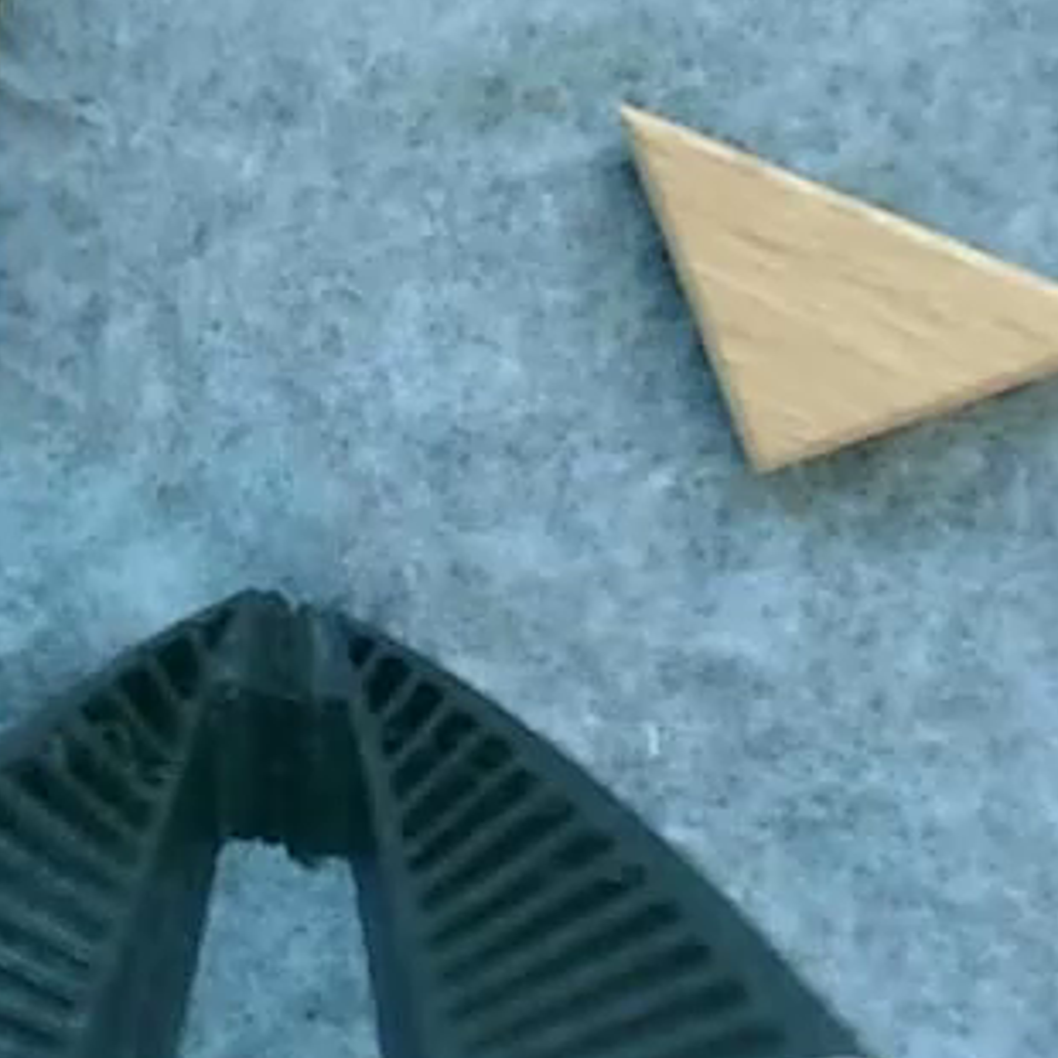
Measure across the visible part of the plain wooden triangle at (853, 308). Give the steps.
Real span ≈ 2.2 cm
Edge pixels: (788, 464), (893, 216)
Span in pixels = √((893 − 788)² + (464 − 216)²) = 269 px
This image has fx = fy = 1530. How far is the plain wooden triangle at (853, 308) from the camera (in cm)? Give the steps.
Distance = focal length × real span ÷ span in pixels = 1530 × 2.2 ÷ 269 = 12.5 cm
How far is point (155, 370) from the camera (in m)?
0.146
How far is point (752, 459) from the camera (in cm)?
12.9
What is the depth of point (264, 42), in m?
0.150
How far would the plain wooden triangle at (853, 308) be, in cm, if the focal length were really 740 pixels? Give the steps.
Distance = focal length × real span ÷ span in pixels = 740 × 2.2 ÷ 269 = 6.1 cm
